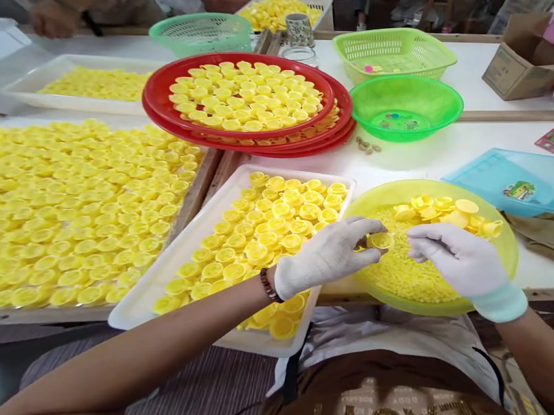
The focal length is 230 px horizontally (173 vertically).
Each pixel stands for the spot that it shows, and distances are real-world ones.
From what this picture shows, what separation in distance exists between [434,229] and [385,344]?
26.3 centimetres

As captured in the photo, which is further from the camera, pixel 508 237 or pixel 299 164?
pixel 299 164

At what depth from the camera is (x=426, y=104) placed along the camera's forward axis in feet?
1.678

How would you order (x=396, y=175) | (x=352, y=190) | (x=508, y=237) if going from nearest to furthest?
(x=508, y=237)
(x=352, y=190)
(x=396, y=175)

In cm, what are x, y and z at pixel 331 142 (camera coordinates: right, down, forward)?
(12.4, -20.5, 52.1)

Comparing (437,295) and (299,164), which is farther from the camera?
(299,164)

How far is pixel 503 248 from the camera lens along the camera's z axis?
10.08 inches

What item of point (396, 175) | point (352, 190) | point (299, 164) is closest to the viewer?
point (352, 190)

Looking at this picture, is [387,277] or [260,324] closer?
[387,277]

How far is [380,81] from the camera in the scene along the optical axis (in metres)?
0.531

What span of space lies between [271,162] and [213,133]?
148 mm

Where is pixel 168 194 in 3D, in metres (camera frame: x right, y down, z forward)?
(-0.205, -0.037, 0.581)

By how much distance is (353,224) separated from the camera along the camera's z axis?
262 millimetres

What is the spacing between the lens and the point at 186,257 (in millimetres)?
459

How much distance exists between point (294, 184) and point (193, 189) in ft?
0.698

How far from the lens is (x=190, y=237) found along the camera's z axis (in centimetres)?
46.3

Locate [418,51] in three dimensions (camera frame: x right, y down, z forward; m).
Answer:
(0.471, -0.737, 0.643)

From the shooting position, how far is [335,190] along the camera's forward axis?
442 mm

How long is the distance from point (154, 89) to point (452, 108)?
61.5 centimetres

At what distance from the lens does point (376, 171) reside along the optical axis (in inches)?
19.81

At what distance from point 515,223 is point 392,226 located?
0.262 meters

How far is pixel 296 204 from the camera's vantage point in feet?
1.538

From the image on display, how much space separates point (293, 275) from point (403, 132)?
1.500 feet
